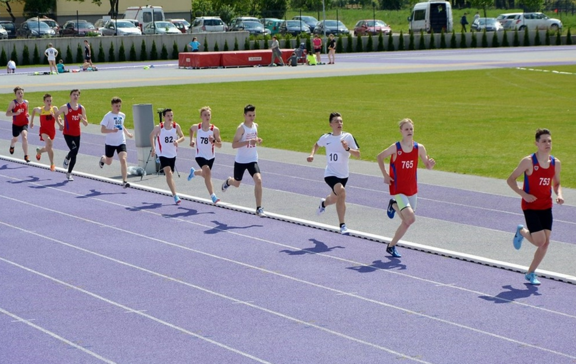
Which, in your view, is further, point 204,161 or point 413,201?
point 204,161

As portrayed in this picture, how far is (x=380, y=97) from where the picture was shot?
112 feet

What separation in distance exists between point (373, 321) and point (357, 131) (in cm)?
1606

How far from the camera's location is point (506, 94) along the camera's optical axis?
33.9m

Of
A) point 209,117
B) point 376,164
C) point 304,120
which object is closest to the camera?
point 209,117

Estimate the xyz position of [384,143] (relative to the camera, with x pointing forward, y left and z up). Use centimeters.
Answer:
(2219, -241, 95)

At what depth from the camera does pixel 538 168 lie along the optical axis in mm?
10000

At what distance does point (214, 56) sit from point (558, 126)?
30945 millimetres

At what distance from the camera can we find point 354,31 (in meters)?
77.2

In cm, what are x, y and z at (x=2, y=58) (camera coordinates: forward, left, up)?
(5522, 1781, 774)

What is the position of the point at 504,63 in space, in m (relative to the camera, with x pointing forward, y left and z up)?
(50.00, -12.25, 6.69)

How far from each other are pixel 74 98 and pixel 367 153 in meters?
6.90

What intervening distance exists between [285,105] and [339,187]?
19.4 m

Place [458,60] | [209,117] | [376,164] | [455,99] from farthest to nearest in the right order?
[458,60] → [455,99] → [376,164] → [209,117]

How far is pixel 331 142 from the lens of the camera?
12.8m

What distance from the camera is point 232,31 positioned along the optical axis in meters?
67.0

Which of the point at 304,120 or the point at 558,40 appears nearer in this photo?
the point at 304,120

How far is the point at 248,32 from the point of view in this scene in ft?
203

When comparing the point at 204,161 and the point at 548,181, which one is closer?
the point at 548,181

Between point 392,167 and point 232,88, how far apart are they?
27773 millimetres

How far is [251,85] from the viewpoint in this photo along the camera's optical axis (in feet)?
132

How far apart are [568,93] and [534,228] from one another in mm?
25185

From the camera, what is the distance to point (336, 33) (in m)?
70.8
